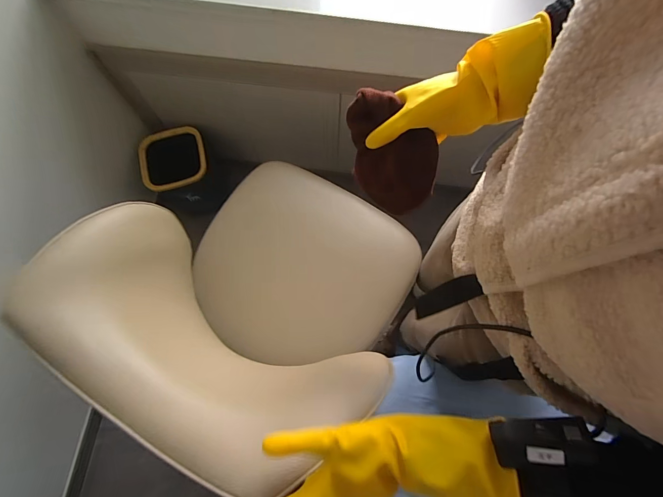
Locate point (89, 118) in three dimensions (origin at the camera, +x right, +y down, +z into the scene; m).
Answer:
(-0.826, -0.444, 1.140)

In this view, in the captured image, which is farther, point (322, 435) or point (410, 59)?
point (410, 59)

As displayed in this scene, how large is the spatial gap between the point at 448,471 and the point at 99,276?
19.51 inches

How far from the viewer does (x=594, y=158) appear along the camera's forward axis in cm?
16.7

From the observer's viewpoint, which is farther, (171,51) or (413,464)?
(171,51)

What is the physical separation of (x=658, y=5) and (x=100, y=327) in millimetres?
564

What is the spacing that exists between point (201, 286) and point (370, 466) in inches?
19.55

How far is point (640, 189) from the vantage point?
0.445 ft

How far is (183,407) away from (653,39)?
1.677 feet

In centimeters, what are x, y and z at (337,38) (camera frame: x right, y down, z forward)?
(1.2, -49.2, 79.0)

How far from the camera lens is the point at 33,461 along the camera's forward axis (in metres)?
1.212

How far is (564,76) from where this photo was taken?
188 millimetres

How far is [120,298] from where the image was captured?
1.585 ft

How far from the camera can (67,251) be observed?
0.451 m

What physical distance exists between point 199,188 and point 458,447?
3.882 ft

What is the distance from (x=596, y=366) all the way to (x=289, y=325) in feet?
1.742

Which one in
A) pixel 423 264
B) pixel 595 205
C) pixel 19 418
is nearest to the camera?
pixel 595 205

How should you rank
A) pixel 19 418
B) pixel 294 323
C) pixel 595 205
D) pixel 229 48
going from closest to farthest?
pixel 595 205, pixel 294 323, pixel 229 48, pixel 19 418

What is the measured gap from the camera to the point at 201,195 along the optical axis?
1.235 metres

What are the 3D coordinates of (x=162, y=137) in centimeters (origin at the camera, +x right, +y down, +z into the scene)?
(-58.3, -38.1, 115.0)

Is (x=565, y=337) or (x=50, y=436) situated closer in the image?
(x=565, y=337)

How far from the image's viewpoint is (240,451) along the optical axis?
0.377 m

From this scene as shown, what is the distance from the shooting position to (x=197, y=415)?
0.405 meters
